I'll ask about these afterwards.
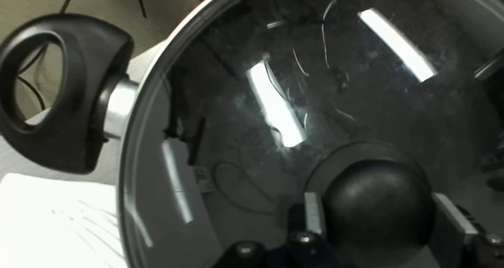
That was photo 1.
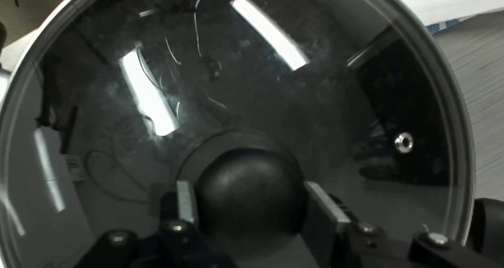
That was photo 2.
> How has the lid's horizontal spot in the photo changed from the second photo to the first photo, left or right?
Right.
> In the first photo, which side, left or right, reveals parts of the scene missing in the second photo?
Left.
